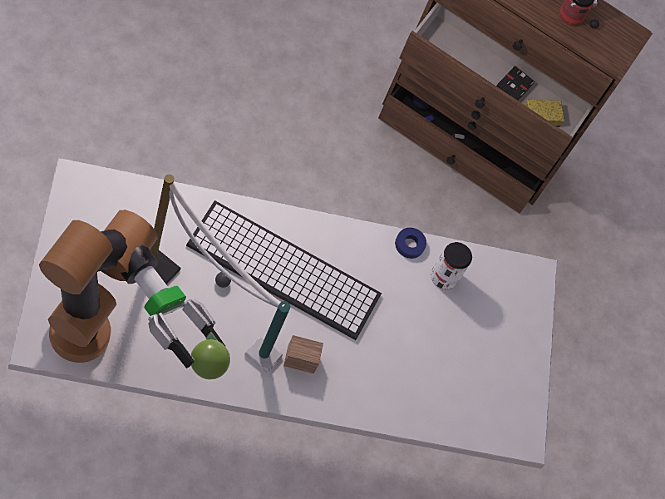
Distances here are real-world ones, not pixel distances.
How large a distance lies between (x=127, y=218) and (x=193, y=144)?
58.24 inches

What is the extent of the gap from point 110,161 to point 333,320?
4.260 feet

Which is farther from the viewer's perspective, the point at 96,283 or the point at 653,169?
the point at 653,169

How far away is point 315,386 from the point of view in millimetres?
3232

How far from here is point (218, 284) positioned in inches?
128.65

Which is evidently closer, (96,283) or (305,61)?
(96,283)

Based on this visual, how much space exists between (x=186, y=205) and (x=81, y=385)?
1.238 metres

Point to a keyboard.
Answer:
(288,270)

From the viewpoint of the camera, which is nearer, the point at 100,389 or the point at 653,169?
the point at 100,389

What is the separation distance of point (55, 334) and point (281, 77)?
1.669 metres

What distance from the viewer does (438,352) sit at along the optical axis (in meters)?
3.325

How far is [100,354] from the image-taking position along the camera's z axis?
10.368ft

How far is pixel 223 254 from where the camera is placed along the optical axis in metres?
2.990

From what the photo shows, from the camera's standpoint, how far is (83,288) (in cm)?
282.5

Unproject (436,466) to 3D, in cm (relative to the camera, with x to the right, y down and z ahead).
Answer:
(29.1, 60.7, 413.4)

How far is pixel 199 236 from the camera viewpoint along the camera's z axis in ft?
10.860

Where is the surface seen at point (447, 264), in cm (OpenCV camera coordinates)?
(25.6, 3.4, 329.5)

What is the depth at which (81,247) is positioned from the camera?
281.1cm
